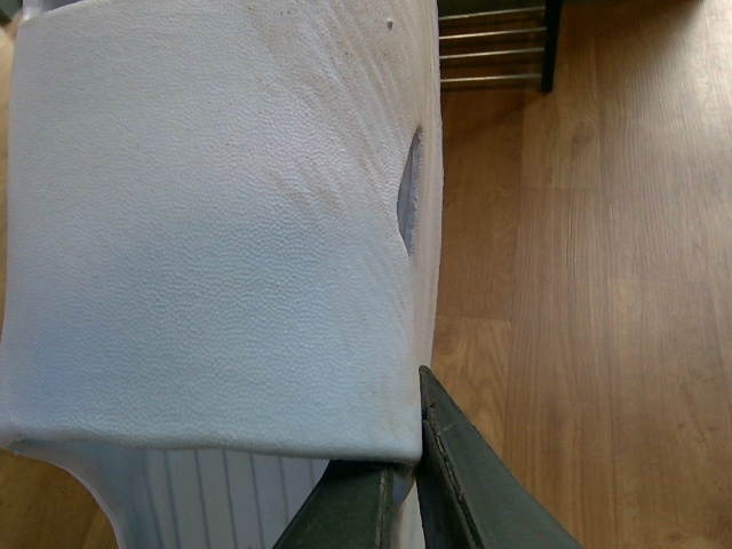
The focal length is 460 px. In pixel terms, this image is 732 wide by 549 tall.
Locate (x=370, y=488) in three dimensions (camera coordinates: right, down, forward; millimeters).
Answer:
(1, 29, 63)

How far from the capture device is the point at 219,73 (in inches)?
2.69

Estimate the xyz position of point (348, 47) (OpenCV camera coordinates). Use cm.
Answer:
(-0.3, -3.7, 7.3)

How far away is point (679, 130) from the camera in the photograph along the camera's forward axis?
61.4cm

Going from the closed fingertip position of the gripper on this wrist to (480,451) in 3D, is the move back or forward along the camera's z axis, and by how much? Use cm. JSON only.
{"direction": "back", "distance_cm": 3.0}

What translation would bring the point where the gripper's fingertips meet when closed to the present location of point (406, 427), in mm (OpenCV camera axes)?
(-1, 1, -29)

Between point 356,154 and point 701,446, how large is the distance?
0.529 metres

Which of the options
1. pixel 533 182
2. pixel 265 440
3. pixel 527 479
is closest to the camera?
pixel 265 440

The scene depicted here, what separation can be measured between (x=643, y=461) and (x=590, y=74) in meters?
0.561

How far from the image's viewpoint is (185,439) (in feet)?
0.201

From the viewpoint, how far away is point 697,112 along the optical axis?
2.042ft

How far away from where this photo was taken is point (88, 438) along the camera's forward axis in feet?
0.208

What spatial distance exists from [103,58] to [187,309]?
44 mm

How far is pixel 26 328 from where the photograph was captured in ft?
0.227

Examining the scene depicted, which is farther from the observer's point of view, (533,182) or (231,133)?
(533,182)

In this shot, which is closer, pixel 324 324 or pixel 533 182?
pixel 324 324

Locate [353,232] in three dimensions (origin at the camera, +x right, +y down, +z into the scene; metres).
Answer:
(-0.002, -0.007, 0.070)

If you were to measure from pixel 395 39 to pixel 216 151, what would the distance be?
0.038 meters

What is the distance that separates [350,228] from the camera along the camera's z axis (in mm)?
70

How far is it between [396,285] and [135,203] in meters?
0.042

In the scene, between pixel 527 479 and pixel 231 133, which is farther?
pixel 527 479

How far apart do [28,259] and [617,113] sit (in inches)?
29.52

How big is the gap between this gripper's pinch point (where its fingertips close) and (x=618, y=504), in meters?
0.448

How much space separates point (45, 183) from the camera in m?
0.072

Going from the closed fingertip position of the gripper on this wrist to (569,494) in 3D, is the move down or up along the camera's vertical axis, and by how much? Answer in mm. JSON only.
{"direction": "down", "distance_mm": 189}

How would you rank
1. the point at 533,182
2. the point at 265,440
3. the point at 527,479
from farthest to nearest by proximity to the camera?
the point at 533,182, the point at 527,479, the point at 265,440

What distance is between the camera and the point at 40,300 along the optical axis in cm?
6.9
